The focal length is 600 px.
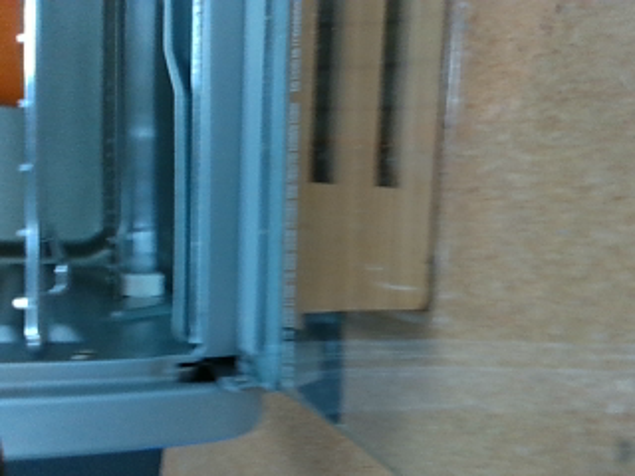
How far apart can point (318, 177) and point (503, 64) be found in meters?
0.067

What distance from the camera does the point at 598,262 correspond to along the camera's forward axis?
0.155 metres

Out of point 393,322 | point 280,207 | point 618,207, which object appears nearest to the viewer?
point 618,207

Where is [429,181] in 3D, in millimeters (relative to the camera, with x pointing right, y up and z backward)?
(36, 20, -216)

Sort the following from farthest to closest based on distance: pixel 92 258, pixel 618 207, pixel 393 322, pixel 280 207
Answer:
pixel 92 258 → pixel 393 322 → pixel 280 207 → pixel 618 207

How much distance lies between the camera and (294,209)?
0.577 feet

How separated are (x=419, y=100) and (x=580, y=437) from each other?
4.64 inches

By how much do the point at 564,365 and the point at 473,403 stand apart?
4.4 centimetres

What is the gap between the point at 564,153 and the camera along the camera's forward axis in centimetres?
16.5

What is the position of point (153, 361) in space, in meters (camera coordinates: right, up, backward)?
(-0.053, -0.038, -0.186)

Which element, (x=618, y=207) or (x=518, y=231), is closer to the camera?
(x=618, y=207)

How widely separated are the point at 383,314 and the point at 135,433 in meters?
0.109

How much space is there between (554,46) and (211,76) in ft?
0.328

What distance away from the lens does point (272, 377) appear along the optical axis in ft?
0.588

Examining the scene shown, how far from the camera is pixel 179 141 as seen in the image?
0.634ft

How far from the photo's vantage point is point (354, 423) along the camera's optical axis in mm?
279

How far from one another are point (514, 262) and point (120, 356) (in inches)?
4.82

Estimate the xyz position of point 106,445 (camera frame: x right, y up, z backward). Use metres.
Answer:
(-0.064, -0.060, -0.175)

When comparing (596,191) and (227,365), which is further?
(227,365)

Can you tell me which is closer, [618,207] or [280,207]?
[618,207]

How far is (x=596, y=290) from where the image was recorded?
15.5cm

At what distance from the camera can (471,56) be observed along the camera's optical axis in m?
0.200

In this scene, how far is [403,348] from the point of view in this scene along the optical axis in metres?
0.238
